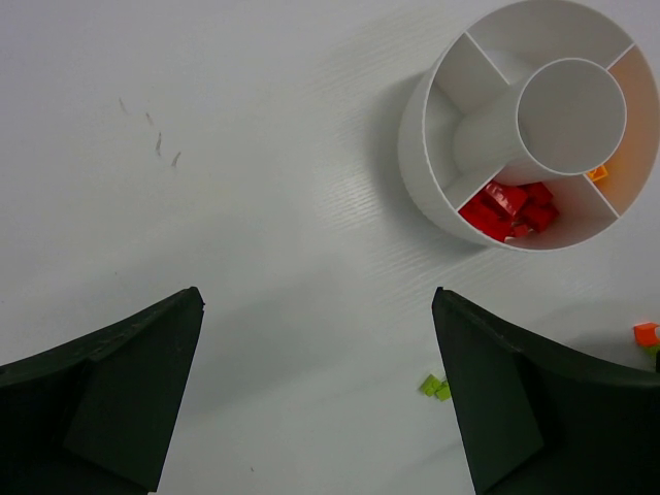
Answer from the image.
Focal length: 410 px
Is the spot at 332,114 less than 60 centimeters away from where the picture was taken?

yes

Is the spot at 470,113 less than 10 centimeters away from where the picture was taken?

no

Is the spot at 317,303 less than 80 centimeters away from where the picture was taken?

yes

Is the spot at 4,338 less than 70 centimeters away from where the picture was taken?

yes

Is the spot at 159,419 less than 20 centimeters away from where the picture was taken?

yes

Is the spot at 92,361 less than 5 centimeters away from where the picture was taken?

no

